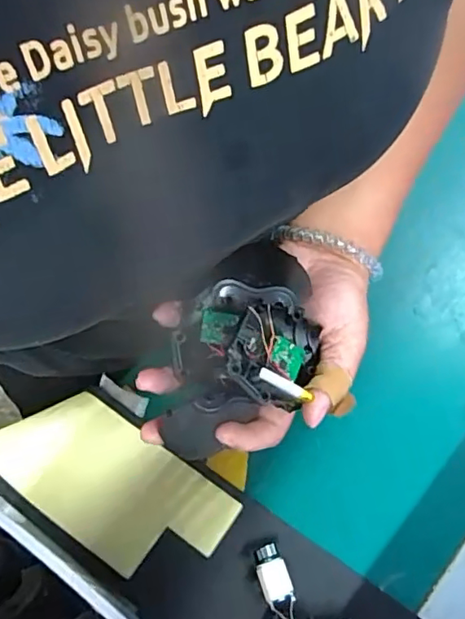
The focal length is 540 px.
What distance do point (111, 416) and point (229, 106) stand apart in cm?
33.0

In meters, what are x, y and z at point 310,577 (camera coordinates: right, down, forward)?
(0.058, 0.197, 0.389)

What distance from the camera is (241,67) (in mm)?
176

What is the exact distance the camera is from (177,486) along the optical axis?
1.415 ft

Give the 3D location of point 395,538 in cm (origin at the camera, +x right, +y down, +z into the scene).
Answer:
(12.5, 17.6, 40.2)

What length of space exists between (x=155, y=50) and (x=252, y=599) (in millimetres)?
372

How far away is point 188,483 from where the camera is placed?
1.418 ft

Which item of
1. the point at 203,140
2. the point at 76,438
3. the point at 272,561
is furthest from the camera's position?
the point at 76,438

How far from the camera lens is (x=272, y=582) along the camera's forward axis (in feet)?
1.25

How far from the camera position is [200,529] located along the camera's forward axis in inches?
16.43

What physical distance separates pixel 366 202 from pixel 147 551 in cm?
30.0

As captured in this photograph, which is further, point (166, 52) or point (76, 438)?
point (76, 438)

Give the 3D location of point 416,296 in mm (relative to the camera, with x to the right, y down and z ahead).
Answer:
(171, -12, 491)

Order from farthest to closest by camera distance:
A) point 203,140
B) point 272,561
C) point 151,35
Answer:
point 272,561 → point 203,140 → point 151,35

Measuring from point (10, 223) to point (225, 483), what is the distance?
314 mm

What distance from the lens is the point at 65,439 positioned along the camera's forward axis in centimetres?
45.3

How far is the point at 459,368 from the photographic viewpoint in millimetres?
445

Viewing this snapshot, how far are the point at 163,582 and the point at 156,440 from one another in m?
0.17

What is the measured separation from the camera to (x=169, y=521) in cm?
42.0

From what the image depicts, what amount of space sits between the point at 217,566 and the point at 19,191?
1.088ft

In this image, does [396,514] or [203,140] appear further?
[396,514]

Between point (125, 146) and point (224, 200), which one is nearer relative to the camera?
point (125, 146)

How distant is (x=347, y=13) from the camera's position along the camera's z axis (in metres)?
0.17
